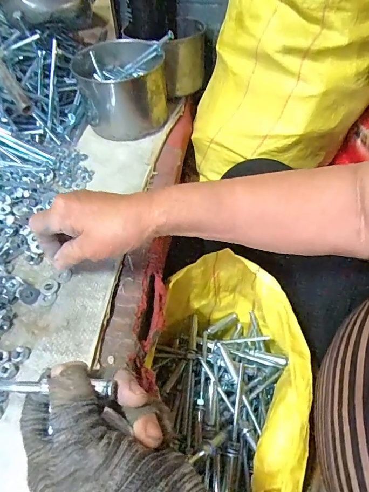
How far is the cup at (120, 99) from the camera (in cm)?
52.6
